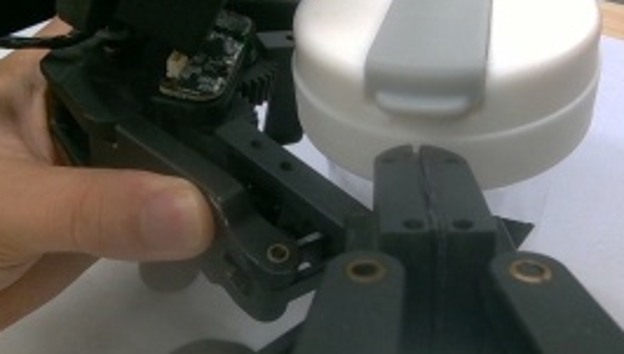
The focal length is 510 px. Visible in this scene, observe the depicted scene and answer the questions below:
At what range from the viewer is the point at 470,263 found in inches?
2.95

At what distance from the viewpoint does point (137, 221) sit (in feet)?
0.37

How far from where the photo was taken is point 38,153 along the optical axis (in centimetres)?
13.9

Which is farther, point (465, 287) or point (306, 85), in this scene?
point (306, 85)

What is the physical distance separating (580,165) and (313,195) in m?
0.18

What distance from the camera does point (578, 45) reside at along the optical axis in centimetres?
10.5

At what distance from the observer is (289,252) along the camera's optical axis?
110 mm

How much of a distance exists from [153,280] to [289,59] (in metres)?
0.12

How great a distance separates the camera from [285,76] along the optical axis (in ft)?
0.56

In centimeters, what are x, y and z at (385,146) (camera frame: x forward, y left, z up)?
(9.8, -1.5, 0.6)

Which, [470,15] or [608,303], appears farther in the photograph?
[608,303]

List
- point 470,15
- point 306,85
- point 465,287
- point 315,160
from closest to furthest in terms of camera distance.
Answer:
1. point 465,287
2. point 470,15
3. point 306,85
4. point 315,160

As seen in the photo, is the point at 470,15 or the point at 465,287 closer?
the point at 465,287

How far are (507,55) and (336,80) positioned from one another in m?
0.04

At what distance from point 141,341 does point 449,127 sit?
15.9 centimetres

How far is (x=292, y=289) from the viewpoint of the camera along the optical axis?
0.369 feet

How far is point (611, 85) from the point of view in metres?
0.28

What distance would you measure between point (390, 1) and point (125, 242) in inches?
3.18

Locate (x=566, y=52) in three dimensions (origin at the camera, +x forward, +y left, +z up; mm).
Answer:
(104, -55, 27)

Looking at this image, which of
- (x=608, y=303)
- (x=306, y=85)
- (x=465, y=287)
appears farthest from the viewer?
(x=608, y=303)

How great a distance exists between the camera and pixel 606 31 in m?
0.37

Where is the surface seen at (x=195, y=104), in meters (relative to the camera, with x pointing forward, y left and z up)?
(0.129, 0.028, 0.018)
